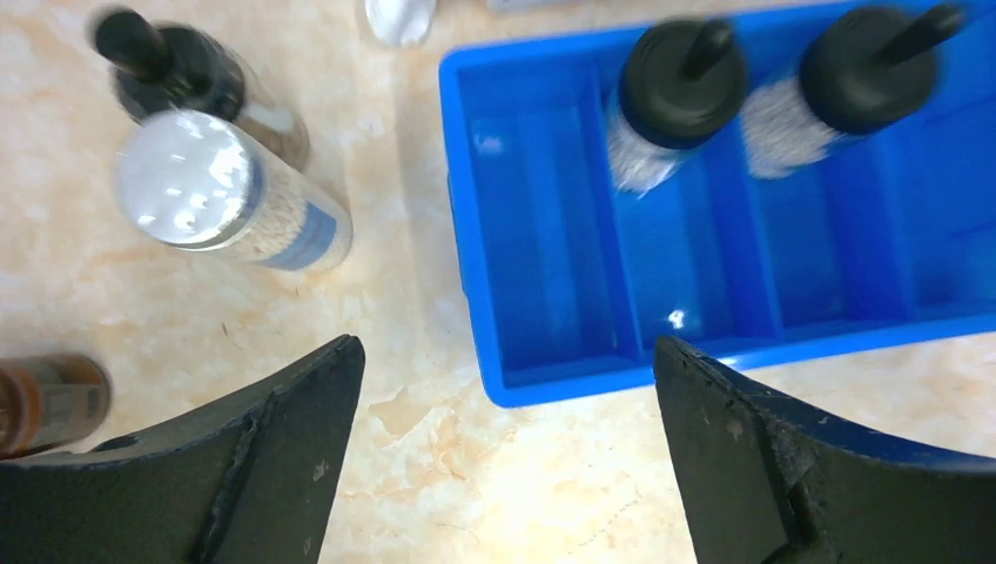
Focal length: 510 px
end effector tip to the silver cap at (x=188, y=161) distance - 158 millimeters
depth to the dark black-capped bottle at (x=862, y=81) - 251 millimeters
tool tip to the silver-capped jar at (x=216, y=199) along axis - 78 millimeters
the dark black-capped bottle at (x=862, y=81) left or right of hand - right
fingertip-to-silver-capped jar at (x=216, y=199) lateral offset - 119 millimeters to the left
